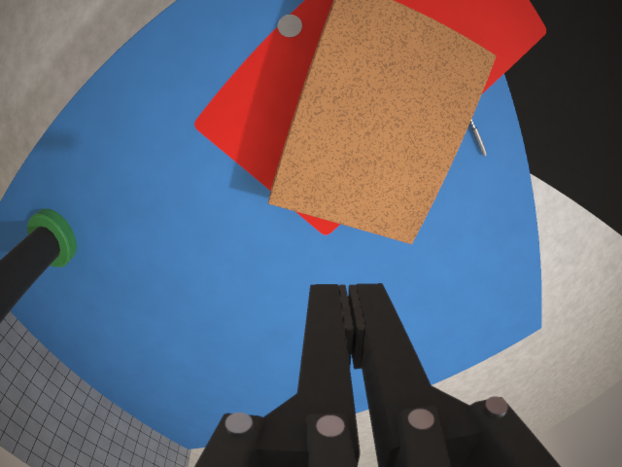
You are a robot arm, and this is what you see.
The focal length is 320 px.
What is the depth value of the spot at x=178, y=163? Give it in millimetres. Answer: Around 327 millimetres.
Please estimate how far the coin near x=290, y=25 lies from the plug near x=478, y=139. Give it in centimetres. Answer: Looks like 24 centimetres.
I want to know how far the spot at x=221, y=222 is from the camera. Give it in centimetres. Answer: 36 centimetres, roughly.
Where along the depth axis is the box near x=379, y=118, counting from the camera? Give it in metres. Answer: Around 0.27 metres.
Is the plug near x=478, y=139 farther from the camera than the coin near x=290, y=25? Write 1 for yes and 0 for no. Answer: 1
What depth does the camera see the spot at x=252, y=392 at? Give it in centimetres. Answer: It's roughly 54 centimetres from the lens.
